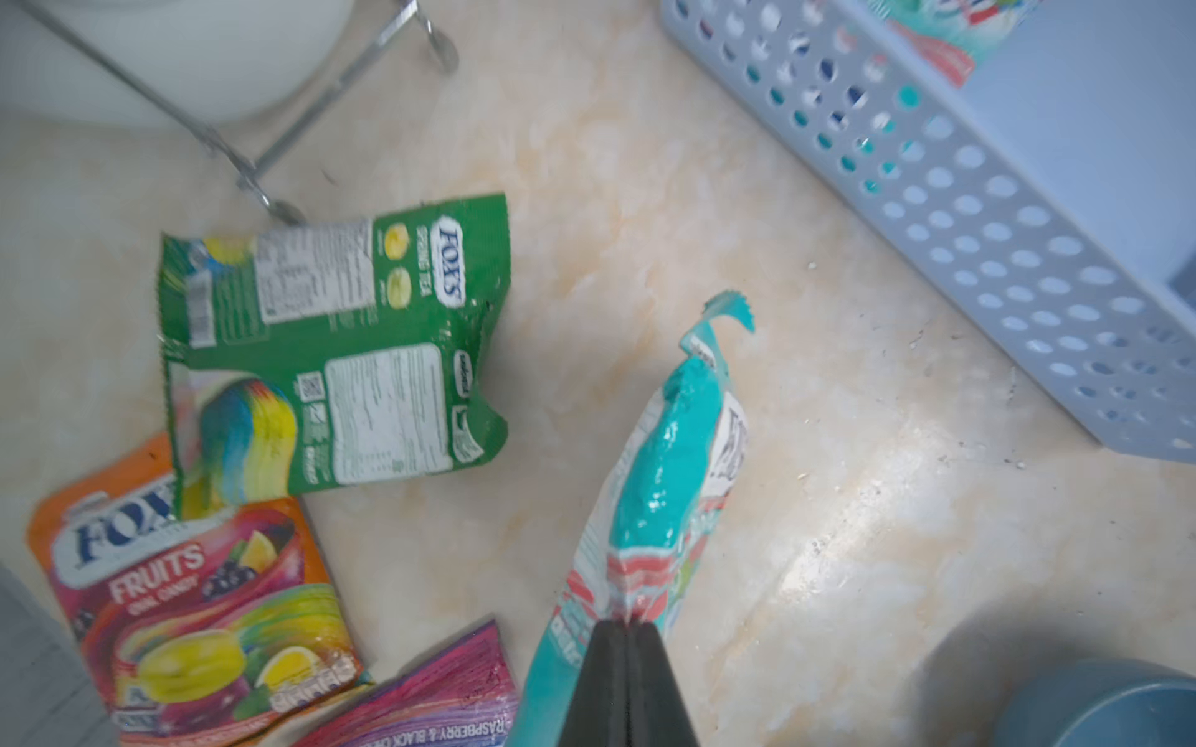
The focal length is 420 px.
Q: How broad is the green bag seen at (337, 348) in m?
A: About 0.157 m.
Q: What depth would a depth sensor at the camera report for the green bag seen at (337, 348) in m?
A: About 0.202 m.
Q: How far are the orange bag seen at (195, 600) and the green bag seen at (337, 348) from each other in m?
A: About 0.132 m.
